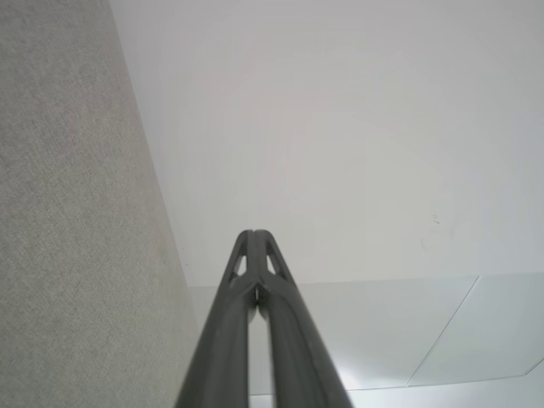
Input: Find the real distance, not the image one, between the spot at (71, 134) and the spot at (164, 258). (in centimetres) Roughly is fine. Return JSON.
Output: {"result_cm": 25}
Input: distance from camera to the spot at (150, 332) (centimetres)? Roughly is fine. Return JSON.
Output: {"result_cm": 35}
Input: How far into the scene is the spot at (71, 134), counting from the camera (centimetres)? Roughly is fine. Return JSON.
Output: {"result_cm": 21}
Input: Compare the depth of the spot at (159, 370) and the spot at (55, 344); which is closer to the camera? Return JSON.
Output: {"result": "spot at (55, 344)"}
Input: How far does the spot at (164, 258) lie from the point of view of this shot (centimetres)? Roughly is fine. Return JSON.
Output: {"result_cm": 42}
Input: Estimate the camera's range to the spot at (37, 369). (in centimetres) Roughly is fine. Return JSON.
Output: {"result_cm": 17}
Input: Q: distance between the spot at (50, 247) and the spot at (55, 344) (centimetres)? Roughly is fine. Return JSON.
Output: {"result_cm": 7}
